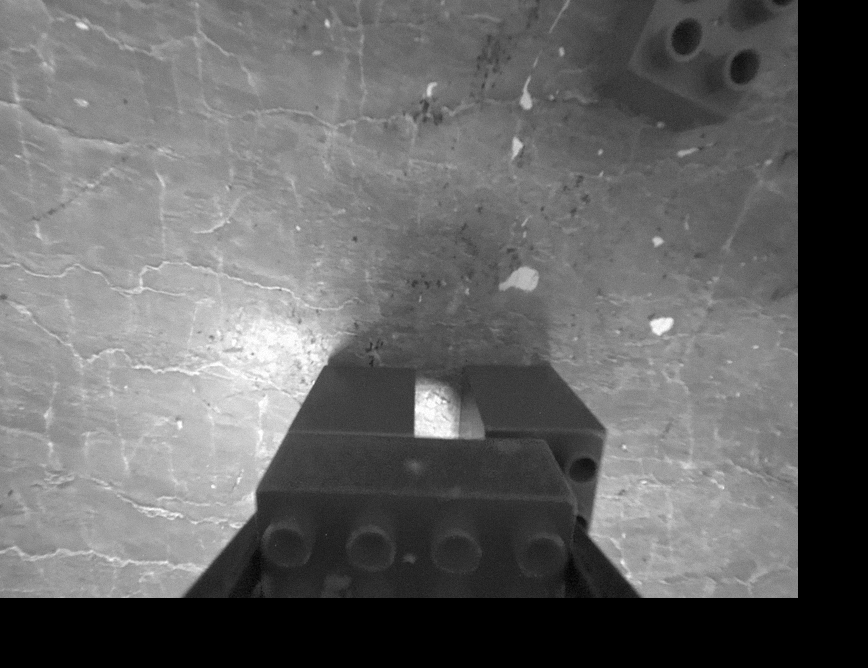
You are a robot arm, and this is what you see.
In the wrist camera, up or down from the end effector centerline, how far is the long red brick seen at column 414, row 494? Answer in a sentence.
Moving 3.0 centimetres up aligns it.
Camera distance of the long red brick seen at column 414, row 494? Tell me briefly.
Estimated at 6.7 centimetres.
